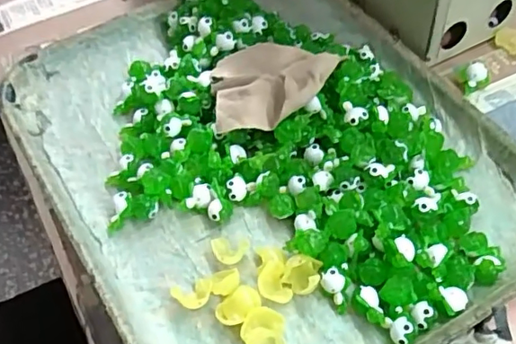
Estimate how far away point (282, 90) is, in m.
0.351
